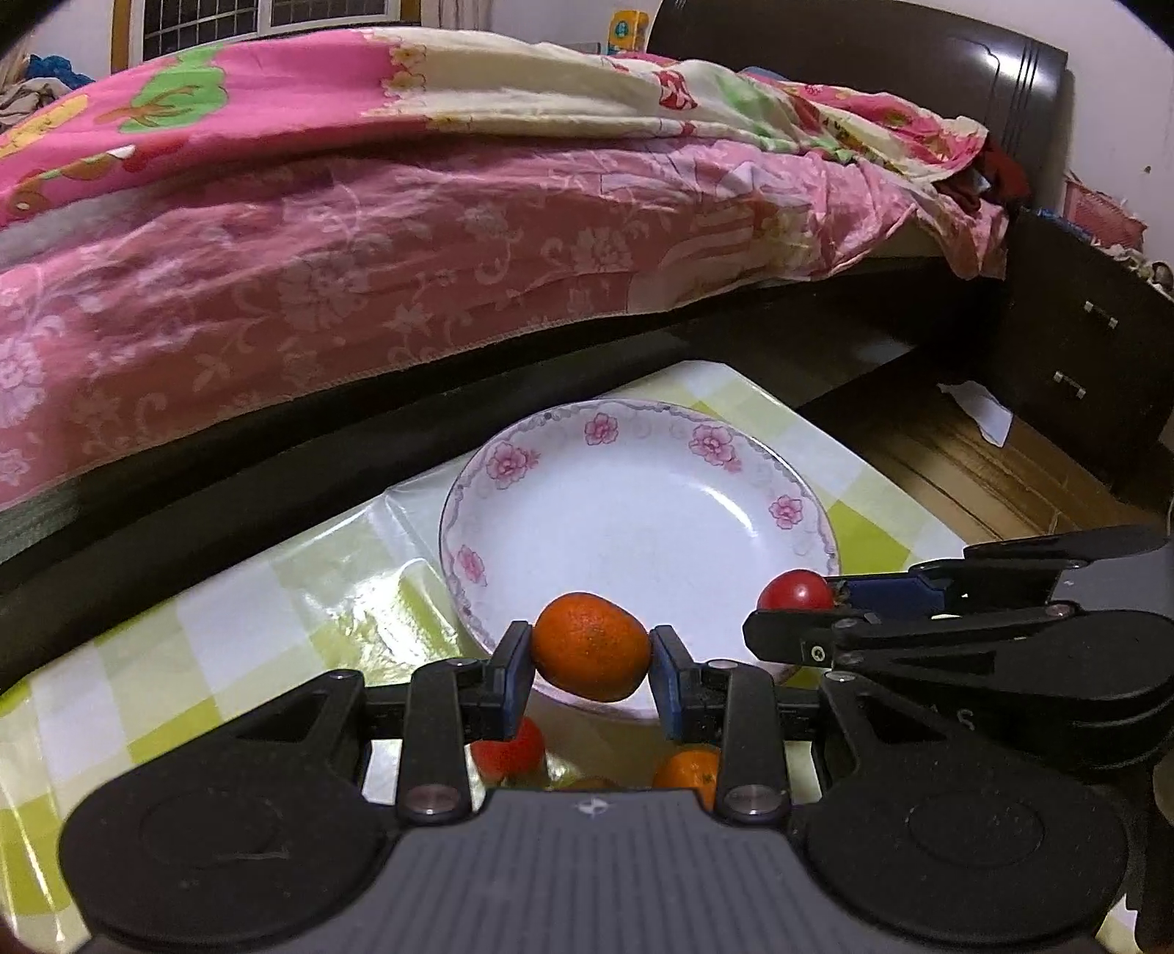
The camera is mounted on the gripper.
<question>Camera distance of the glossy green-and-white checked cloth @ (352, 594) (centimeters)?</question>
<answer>24 cm</answer>
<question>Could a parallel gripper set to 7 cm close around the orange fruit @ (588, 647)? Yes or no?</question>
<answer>yes</answer>
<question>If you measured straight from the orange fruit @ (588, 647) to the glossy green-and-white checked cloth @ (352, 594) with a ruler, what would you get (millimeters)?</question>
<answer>155 mm</answer>
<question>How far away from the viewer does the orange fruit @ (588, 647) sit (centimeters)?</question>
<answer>13 cm</answer>
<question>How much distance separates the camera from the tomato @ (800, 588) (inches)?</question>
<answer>7 in</answer>
